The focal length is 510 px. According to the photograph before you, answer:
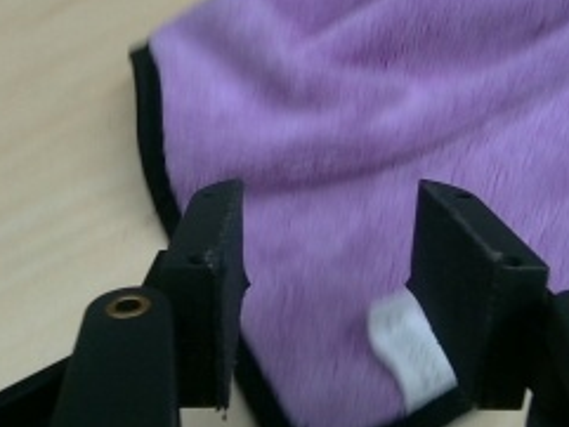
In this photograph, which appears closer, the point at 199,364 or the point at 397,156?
the point at 199,364

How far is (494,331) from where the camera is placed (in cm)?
7.3

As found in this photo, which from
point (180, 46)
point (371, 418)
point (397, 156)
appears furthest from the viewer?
point (180, 46)

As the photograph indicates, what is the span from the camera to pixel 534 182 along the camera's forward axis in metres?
0.187

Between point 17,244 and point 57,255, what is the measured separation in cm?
1.7

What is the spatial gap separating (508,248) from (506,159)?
0.434 ft

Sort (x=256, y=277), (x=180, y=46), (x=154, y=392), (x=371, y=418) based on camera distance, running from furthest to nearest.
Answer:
(x=180, y=46) → (x=256, y=277) → (x=371, y=418) → (x=154, y=392)

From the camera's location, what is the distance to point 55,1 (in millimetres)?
261

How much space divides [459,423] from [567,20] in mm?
185

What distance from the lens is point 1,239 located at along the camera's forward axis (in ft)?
0.604

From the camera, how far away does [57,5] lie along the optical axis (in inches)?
10.21

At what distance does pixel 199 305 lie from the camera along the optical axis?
0.073 meters

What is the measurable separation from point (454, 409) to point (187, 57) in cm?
16.6

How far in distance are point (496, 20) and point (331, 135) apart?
0.322 feet

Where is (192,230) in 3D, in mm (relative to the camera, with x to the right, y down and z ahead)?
(-15, 3, 83)

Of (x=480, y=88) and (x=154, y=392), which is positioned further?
(x=480, y=88)

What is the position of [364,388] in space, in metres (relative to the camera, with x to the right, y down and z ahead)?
(0.023, 0.051, 0.152)

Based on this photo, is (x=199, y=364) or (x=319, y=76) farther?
(x=319, y=76)

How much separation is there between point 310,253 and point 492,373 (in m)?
0.103

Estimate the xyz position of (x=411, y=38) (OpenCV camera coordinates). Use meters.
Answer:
(0.055, -0.076, 0.217)

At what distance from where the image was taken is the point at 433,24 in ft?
0.714

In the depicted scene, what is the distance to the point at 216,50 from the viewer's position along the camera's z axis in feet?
0.713

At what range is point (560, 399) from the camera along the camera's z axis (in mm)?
66
